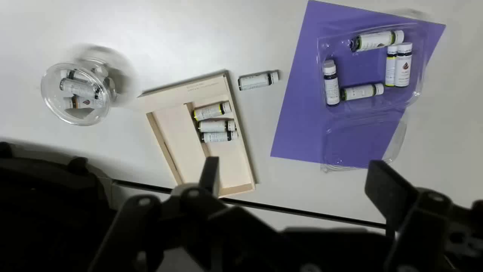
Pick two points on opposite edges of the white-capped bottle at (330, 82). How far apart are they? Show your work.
Actual size ≈ 8.7 cm
Edge pixels: (328, 59), (333, 105)
Apparent size = √((333 - 328)² + (105 - 59)²) = 46 px
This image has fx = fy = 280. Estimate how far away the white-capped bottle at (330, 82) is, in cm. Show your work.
Distance = focal length · actual size / apparent size = 280 · 8.7 / 46 = 53.0 cm
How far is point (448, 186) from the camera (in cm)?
68.9
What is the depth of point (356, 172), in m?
0.666
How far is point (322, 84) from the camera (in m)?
0.536
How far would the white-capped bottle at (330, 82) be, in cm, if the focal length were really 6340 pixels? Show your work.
Distance = focal length · actual size / apparent size = 6340 · 8.7 / 46 = 1199.1 cm
